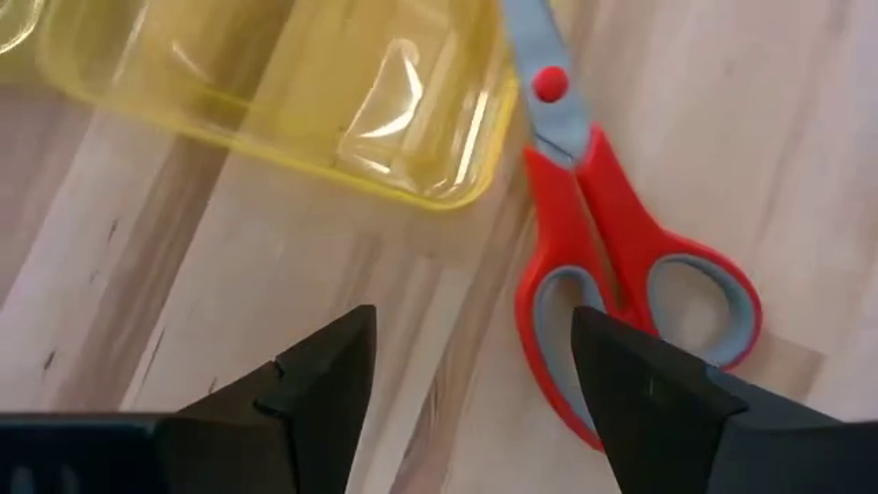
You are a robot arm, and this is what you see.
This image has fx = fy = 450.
Q1. Would you say the red-handled scissors @ (602, 235) is less than 4cm from the gripper's fingertips?
A1. No

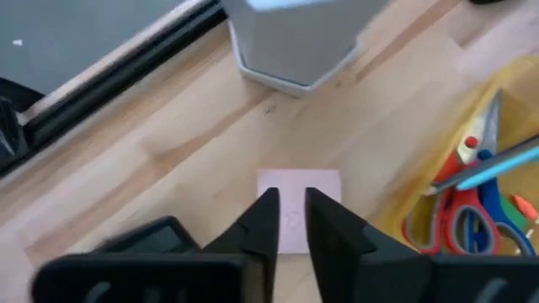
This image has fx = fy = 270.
Q2. Would you say the light-blue pen @ (509, 164) is less than 40cm from the gripper's fingertips?
A2. Yes

